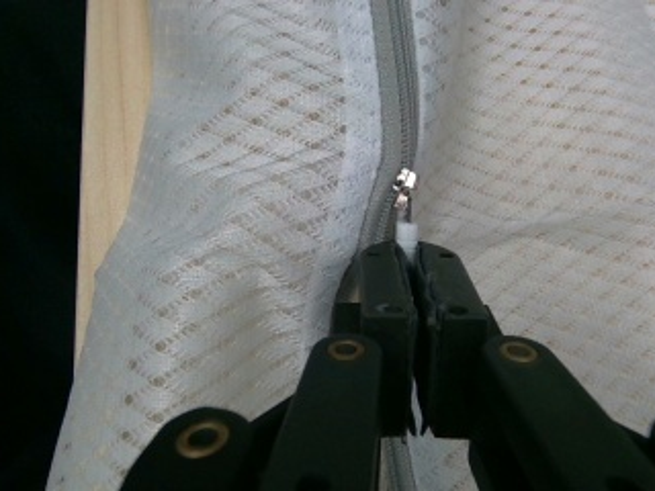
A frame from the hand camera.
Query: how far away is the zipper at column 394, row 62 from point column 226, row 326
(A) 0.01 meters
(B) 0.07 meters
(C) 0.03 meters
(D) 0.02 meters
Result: B
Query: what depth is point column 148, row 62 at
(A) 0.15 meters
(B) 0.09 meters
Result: A
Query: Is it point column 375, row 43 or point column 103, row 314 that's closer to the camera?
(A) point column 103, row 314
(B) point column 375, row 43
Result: B
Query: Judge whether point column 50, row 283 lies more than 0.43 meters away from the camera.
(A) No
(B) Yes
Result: A
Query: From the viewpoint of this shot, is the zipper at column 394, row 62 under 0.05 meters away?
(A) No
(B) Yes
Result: A
